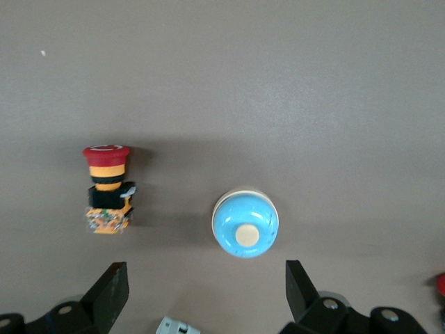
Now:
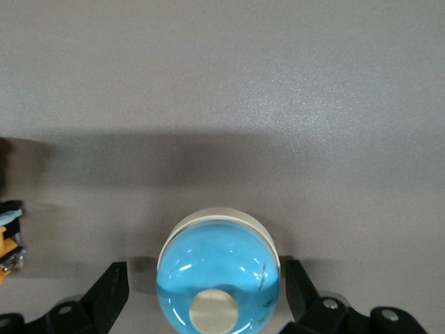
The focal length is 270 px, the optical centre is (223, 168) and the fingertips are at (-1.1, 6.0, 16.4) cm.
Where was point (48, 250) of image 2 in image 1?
[146, 211]
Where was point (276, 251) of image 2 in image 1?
[276, 213]
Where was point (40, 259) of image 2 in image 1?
[141, 215]
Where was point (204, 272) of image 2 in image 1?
[241, 217]
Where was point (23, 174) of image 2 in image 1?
[136, 167]
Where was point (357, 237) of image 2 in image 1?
[320, 205]
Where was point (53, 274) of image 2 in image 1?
[148, 224]
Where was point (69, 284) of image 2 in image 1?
[157, 229]
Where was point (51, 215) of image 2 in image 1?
[150, 190]
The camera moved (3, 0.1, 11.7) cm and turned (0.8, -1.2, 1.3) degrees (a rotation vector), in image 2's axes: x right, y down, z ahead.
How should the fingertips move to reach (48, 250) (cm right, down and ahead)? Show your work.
In image 1: (146, 211)
Lens distortion: small
With the camera's turn undone = (146, 211) rotated by (-0.8, 1.2, -1.3) degrees = (153, 216)
Parallax in x = 153 - 48 = 105 px
Pixels from centre = 153 - 223 = -70 px
Depth = (focal length × move right - pixels from centre × move ahead) / parallax = (270 × 3 - (-70) × 11.7) / 105 = (810 - (-819)) / 105 = 1629 / 105 = 15.5 cm
Right of the camera ≈ -10.2 cm
Down from the camera ≈ 4.8 cm
From the fingertips = (right, down, depth) - fingertips = (-10.2, 4.8, 15.5) - (-1.1, 6.0, 16.4) = (-9.1, -1.2, -0.9) cm
Would closing now pinch that exact spot? no
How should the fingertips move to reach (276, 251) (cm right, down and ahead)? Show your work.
In image 1: (276, 213)
Lens distortion: small
With the camera's turn undone = (276, 213) rotated by (-0.8, 1.2, -1.3) degrees = (283, 216)
Parallax in y = 216 - 251 = -35 px
Pixels from centre = 216 - 168 = 48 px
Depth = (focal length × move down - pixels from centre × move ahead) / parallax = (270 × 0.1 - 48 × 11.7) / (-35) = (27 - 561.6) / (-35) = -534.6 / (-35) = 15.3 cm
Right of the camera = (x - centre x) × depth / focal length = (276 - 223) × 15.3 / 270 = 3.0 cm
Down from the camera = (y - centre y) × depth / focal length = (251 - 168) × 15.3 / 270 = 4.7 cm
From the fingertips = (right, down, depth) - fingertips = (3.0, 4.7, 15.3) - (-1.1, 6.0, 16.4) = (4.1, -1.3, -1.1) cm
Would closing now pinch that exact spot? maybe
